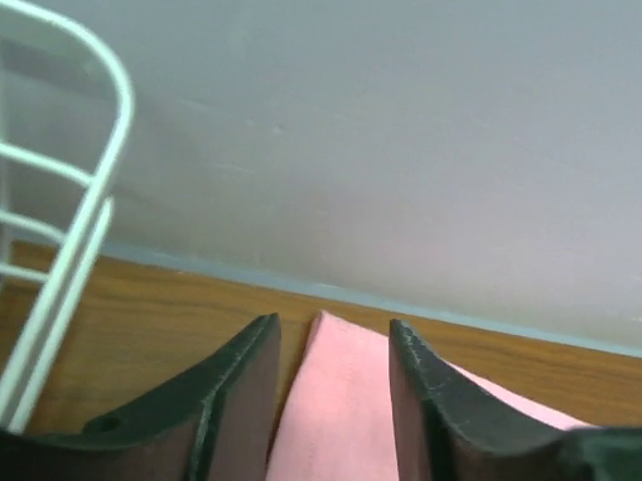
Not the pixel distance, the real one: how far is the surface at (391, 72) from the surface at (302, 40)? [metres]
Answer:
0.023 m.
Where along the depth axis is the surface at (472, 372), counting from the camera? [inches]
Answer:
9.2 in.
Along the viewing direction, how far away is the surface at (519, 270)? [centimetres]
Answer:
20.3 cm.
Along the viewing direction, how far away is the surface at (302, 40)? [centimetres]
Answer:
11.4 cm.
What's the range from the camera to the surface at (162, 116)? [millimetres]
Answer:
138 mm.
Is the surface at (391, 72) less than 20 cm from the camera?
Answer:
Yes.
